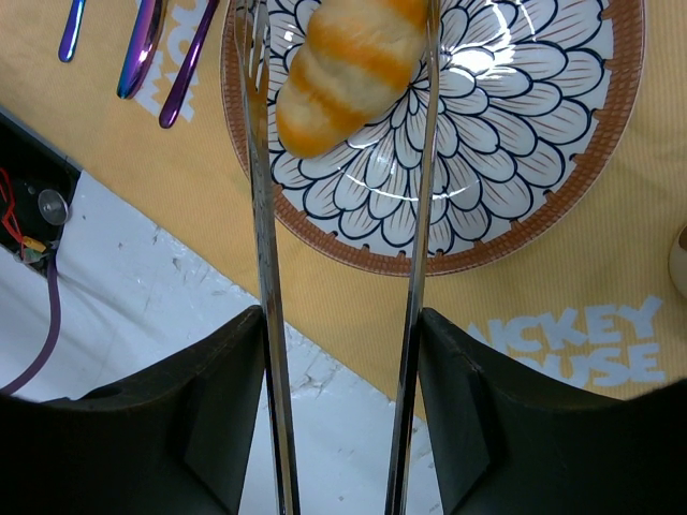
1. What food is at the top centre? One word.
Bread
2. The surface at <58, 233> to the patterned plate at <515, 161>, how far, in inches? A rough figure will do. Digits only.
14
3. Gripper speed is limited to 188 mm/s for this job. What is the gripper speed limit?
The gripper speed limit is 188 mm/s.
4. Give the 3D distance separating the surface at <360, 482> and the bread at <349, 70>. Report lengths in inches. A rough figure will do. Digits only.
12
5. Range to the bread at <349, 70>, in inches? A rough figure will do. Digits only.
8
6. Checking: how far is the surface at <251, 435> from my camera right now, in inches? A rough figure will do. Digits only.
5
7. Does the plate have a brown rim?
Yes, it does.
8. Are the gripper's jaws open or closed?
The gripper's jaws are open.
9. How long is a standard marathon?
A standard marathon is about 42.2 kilometres long.
